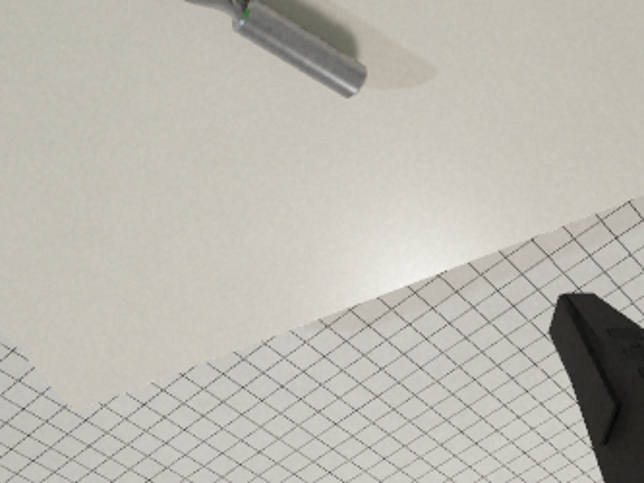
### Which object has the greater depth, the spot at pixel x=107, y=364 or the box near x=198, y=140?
The spot at pixel x=107, y=364.

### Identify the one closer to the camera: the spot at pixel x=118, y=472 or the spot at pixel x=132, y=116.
The spot at pixel x=132, y=116.

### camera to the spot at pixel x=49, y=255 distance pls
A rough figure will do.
About 10in.

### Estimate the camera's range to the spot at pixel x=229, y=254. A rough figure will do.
About 10in.

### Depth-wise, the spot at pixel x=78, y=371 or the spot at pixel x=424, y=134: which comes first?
The spot at pixel x=424, y=134.

